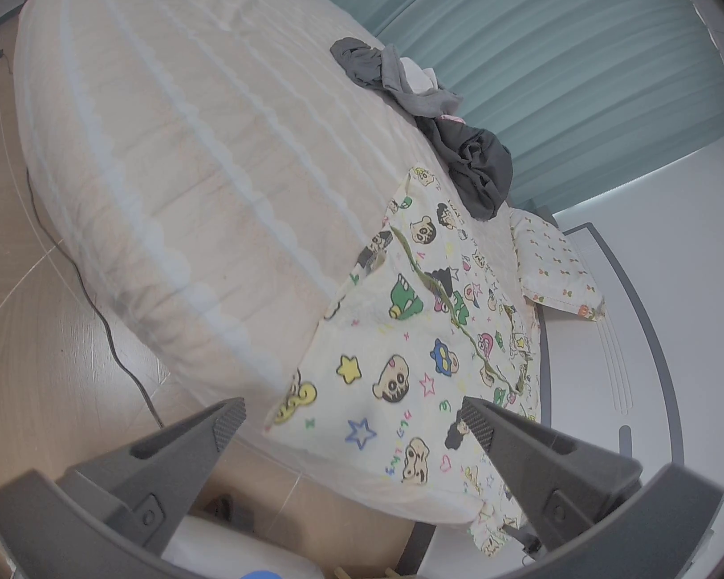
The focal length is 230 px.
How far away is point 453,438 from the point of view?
23.3cm

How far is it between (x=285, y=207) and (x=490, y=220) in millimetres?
732

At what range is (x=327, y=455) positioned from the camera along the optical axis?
6.19 inches

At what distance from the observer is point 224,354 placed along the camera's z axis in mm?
131

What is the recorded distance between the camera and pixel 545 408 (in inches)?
23.94

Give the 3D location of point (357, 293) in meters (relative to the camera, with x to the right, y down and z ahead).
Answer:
(-0.004, 0.004, 0.191)

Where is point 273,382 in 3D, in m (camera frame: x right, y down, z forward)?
(-0.059, 0.062, 0.141)

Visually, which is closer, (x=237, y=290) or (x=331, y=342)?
(x=237, y=290)

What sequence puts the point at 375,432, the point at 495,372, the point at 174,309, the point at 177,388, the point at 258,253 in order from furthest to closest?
the point at 177,388
the point at 495,372
the point at 375,432
the point at 258,253
the point at 174,309

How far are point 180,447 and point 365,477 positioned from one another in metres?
0.189

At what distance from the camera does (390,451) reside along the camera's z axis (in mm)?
182

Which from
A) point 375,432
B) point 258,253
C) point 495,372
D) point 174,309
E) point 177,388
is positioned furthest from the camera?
point 177,388

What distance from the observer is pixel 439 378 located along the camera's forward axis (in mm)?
242

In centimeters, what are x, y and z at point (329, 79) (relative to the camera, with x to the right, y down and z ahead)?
(-5.2, -35.8, 30.6)

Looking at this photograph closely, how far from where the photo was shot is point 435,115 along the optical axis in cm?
49.1

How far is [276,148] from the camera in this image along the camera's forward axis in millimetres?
186

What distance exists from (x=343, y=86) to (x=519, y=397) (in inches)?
26.90

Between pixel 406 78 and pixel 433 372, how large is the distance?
644 millimetres

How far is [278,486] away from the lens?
17.57 inches

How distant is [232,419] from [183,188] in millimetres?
148

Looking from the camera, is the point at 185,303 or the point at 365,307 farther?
the point at 365,307

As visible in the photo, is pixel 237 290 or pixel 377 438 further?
pixel 377 438

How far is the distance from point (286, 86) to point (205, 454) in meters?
0.361
